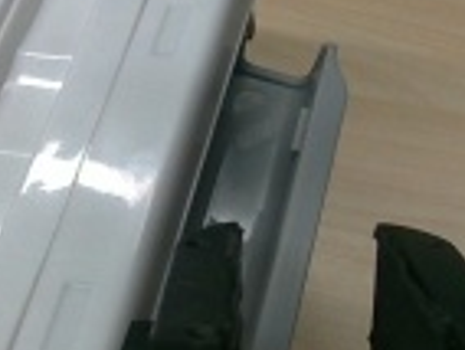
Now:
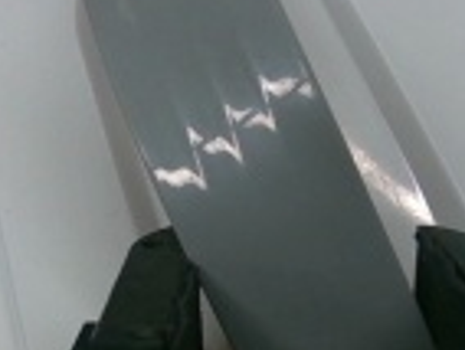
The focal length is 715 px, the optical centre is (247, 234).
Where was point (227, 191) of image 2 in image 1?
out of view
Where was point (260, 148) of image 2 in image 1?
out of view
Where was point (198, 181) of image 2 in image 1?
out of view
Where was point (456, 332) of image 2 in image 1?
on the gripper
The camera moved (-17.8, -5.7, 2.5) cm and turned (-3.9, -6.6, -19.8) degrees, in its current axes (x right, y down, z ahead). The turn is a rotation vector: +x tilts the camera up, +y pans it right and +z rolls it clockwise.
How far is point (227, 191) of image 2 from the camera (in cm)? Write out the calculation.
Match in image 1: out of view, so can't triangulate
Estimated depth ≈ 9.7 cm
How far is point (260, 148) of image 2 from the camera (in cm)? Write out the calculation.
Match in image 1: out of view, so can't triangulate
Estimated depth ≈ 9.7 cm
